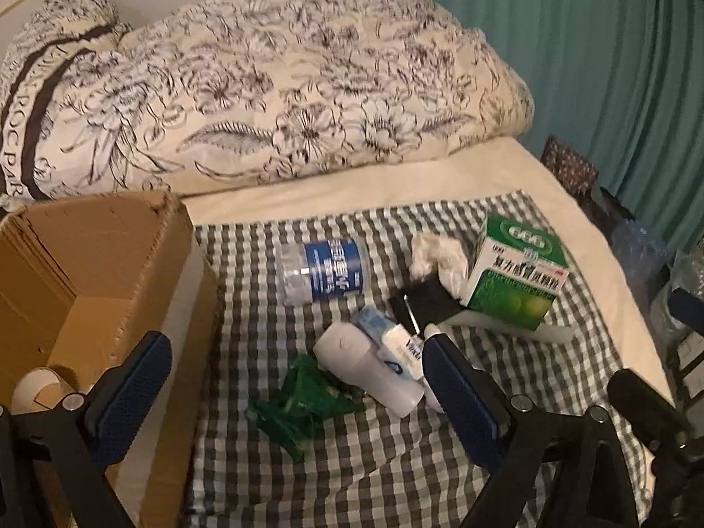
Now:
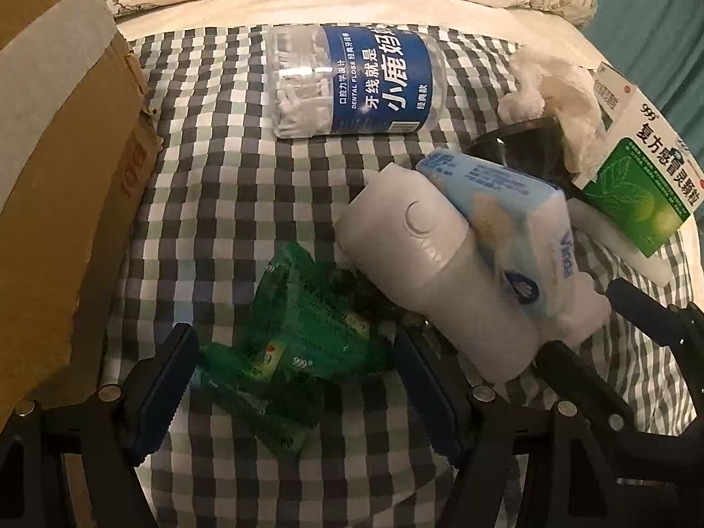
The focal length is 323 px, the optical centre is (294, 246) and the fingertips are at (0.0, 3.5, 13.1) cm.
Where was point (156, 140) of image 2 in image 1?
[220, 308]
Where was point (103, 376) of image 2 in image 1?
[198, 429]
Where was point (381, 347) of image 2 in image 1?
[344, 402]
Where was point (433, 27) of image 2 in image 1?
[380, 209]
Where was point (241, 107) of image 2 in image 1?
[264, 286]
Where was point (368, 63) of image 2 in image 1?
[326, 268]
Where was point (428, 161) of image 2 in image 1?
[360, 313]
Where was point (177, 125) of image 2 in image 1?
[229, 297]
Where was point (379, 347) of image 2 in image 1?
[343, 402]
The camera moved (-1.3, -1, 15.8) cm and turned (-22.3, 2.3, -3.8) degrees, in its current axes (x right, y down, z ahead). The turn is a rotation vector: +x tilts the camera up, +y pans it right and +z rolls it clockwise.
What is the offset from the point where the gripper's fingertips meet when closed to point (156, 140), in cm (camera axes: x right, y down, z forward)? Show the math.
Match in image 1: (220, 308)
Lens distortion: too large to triangulate
Estimated depth ≈ 16.2 cm
Right of the camera ≈ -7.8 cm
Down from the camera ≈ -5.9 cm
From the fingertips = (right, down, depth) − fingertips = (-7.8, -5.9, 16.2) − (0.0, 3.5, 13.1) = (-7.8, -9.4, 3.1) cm
Would the fingertips close on that exact spot? no
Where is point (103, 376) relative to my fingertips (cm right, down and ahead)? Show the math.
Match in image 1: (198, 429)
Lens distortion: too large to triangulate
Estimated depth ≈ 12.6 cm
Right of the camera ≈ -9.2 cm
Down from the camera ≈ 6.2 cm
From the fingertips = (right, down, depth) − fingertips = (-9.2, 6.2, 12.6) − (0.0, 3.5, 13.1) = (-9.2, 2.7, -0.5) cm
Would the fingertips close on that exact spot? no
